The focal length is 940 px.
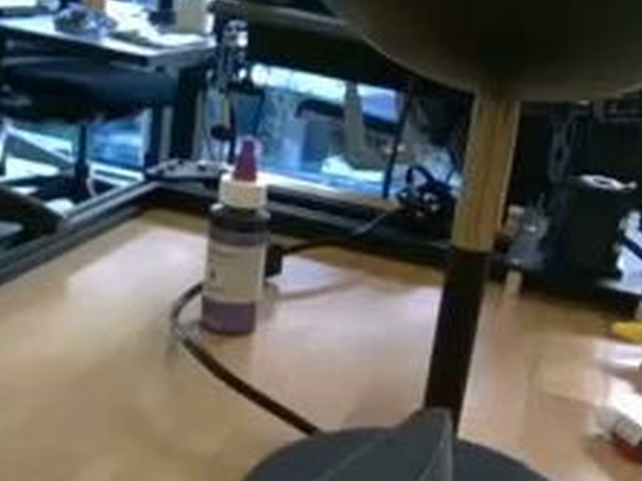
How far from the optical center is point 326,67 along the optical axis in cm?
122.8

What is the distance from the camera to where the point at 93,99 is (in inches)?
105.92

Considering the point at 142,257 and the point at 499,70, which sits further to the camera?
the point at 142,257

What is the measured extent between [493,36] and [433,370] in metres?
0.148

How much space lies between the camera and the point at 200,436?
1.568 ft

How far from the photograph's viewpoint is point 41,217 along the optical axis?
0.689m

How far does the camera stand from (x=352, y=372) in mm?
567

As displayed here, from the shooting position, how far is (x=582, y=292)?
730 millimetres

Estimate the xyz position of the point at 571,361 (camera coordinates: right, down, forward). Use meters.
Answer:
(0.174, 0.083, 0.625)

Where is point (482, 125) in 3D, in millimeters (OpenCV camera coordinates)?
(57, -40, 324)

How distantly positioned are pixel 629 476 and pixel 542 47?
31.1cm

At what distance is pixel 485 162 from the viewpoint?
327mm

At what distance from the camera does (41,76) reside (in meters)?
2.722

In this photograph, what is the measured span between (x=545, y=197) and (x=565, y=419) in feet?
0.976

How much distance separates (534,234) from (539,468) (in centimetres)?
33.1

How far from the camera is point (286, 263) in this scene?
2.425ft

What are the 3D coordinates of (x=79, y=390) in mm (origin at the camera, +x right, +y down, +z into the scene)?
(-122, 78, 511)

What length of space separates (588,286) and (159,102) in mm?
2056

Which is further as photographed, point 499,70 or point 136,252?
point 136,252

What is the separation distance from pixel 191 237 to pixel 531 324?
27.3 cm
